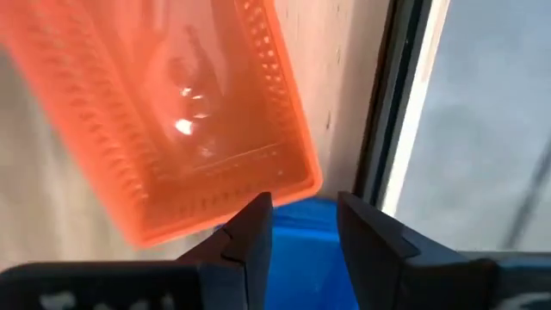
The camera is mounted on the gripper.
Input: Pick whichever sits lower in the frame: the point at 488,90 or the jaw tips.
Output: The jaw tips are lower in the frame.
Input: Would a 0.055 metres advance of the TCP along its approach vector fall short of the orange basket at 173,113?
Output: Yes
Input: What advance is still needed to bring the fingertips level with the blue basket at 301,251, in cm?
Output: 11.6 centimetres forward.
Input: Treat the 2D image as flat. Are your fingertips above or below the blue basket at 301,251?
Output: The fingertips appear above the blue basket at 301,251 in the 2D image.
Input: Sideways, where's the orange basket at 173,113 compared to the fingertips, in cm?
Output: Probably 8.7 centimetres to the left.
